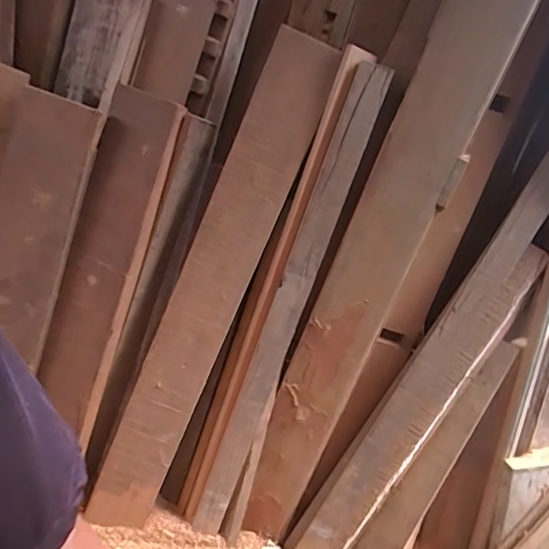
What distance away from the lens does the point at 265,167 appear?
77.8cm

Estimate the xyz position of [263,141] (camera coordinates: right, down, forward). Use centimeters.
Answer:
(-1.7, -20.7, 78.1)

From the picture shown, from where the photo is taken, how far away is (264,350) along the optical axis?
865mm

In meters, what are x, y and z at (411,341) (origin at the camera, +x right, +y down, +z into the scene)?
(0.269, 0.132, 0.981)

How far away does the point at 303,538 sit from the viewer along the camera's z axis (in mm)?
973

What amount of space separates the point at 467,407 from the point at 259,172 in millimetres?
565

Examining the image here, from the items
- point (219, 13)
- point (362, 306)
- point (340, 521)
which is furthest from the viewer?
point (340, 521)

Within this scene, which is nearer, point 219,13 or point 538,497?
point 219,13

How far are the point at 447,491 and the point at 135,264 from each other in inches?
31.05

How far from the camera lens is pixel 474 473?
101.0 centimetres

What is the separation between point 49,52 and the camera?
2.827ft

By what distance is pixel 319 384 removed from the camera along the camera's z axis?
2.939 ft

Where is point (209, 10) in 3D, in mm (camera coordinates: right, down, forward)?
(-99, -403, 764)

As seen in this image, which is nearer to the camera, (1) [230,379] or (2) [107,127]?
(2) [107,127]

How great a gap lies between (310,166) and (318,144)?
0.037 meters

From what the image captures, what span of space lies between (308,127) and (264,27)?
0.180 meters

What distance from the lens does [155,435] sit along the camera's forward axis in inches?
34.56

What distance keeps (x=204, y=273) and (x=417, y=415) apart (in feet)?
1.502

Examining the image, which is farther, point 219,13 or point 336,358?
point 336,358

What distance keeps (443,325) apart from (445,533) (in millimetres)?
486

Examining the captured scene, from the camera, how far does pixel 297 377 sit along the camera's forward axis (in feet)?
2.955

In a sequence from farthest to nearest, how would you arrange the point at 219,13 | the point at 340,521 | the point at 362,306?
the point at 340,521 > the point at 362,306 > the point at 219,13

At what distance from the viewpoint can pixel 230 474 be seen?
2.995ft
